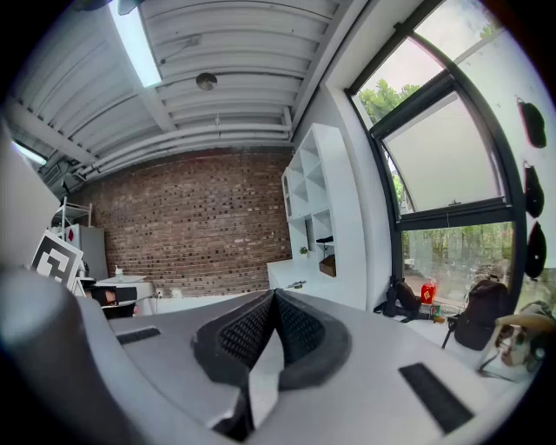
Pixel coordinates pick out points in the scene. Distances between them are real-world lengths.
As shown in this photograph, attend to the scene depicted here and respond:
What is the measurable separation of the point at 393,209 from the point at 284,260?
141.9cm

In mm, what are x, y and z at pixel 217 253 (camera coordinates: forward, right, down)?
(1636, -781, 354)

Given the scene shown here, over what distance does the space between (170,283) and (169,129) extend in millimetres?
2201

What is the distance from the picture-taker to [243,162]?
1.80m

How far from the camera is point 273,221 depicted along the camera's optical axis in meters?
1.82

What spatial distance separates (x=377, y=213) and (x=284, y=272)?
3.036 ft

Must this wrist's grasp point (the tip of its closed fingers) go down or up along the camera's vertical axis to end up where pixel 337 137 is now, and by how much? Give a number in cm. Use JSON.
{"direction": "up", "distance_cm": 74.1}

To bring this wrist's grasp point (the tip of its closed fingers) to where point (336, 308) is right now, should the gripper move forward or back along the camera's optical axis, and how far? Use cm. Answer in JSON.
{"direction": "back", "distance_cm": 3.4}

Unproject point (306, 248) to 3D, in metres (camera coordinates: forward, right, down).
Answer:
(1.735, 0.400, 0.291)

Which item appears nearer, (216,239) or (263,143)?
(216,239)

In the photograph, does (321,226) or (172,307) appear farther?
(172,307)

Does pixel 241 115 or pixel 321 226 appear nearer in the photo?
pixel 321 226

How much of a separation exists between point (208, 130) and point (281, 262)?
74.72 inches

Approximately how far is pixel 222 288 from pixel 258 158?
193.4cm

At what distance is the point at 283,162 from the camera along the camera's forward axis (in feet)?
6.33

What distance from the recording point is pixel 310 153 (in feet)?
3.62

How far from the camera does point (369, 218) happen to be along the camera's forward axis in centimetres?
82.5

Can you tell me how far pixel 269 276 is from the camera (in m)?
1.50

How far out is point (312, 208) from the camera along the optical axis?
105.1 centimetres

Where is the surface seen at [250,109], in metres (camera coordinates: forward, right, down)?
(1.471, -0.367, -1.663)

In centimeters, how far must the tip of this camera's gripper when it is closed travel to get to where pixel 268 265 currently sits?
148.6

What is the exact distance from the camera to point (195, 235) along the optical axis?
5.220 feet

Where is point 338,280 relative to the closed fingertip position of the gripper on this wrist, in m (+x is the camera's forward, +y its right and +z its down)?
(0.657, 0.404, 0.292)

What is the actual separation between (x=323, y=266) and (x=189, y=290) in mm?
1744

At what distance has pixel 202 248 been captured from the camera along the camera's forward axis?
62.98 inches

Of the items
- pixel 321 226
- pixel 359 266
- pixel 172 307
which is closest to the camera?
pixel 359 266

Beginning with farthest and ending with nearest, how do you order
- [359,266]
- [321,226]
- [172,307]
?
[172,307]
[321,226]
[359,266]
